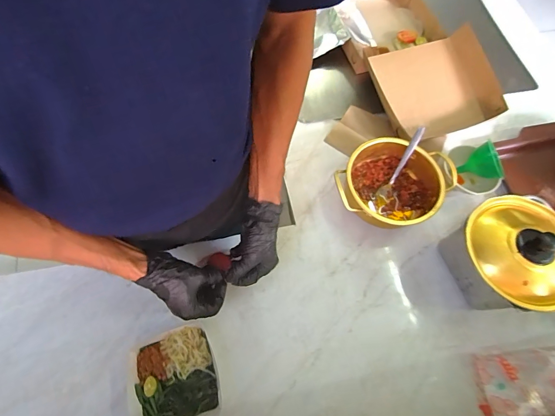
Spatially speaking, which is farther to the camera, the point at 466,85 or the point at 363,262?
the point at 466,85

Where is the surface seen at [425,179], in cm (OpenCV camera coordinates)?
(28.9, -5.8, 67.4)

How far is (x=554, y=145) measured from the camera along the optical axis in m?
0.765

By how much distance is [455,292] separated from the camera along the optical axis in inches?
24.55

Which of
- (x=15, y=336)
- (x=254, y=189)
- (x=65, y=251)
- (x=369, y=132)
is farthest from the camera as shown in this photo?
(x=369, y=132)

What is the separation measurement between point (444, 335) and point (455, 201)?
260 mm

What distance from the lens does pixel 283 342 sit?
0.562 metres

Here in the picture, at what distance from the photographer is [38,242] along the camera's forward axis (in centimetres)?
34.8

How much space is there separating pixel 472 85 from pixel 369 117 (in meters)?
0.237

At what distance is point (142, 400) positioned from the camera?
1.609ft

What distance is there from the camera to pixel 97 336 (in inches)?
21.65

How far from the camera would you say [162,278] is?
0.441 metres

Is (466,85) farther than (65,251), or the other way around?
(466,85)

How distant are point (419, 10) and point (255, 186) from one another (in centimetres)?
73.7

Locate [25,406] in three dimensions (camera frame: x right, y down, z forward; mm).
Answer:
(-390, 306, 498)

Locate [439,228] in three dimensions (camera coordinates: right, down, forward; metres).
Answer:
(0.316, 0.039, 0.672)

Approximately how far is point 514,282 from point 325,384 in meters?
0.320

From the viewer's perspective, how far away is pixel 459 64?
0.775m

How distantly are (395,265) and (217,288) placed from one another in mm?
335

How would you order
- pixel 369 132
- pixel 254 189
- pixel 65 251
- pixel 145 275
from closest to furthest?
1. pixel 65 251
2. pixel 145 275
3. pixel 254 189
4. pixel 369 132

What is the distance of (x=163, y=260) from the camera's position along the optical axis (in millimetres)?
451

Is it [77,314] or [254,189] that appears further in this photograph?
[77,314]

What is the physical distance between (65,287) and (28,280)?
0.221 ft
